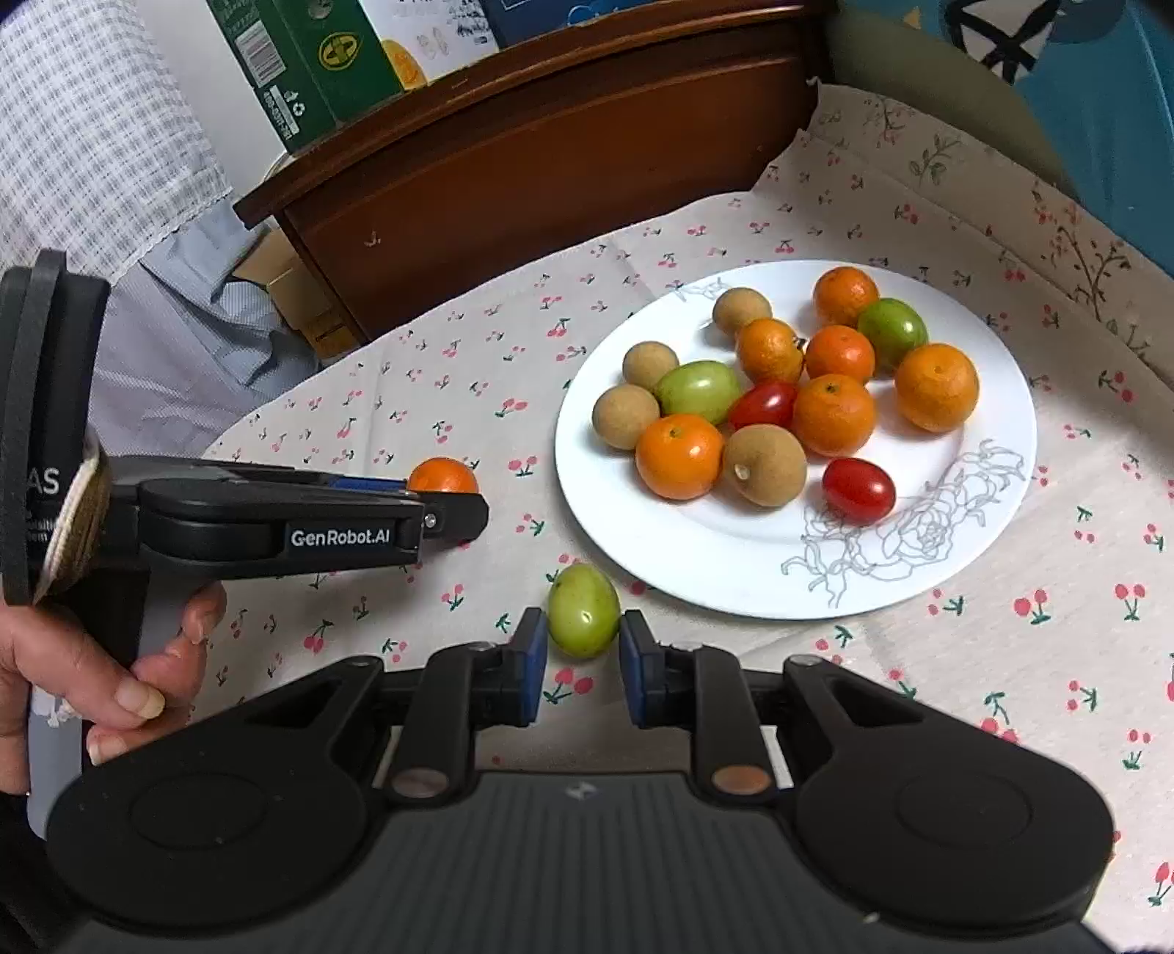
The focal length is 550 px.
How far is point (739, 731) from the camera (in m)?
0.07
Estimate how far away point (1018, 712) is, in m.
0.11
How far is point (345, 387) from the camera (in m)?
0.38
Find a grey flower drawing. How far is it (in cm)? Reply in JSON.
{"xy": [920, 528], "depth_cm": 15.5}
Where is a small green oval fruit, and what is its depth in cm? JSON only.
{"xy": [583, 609], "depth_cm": 14.6}
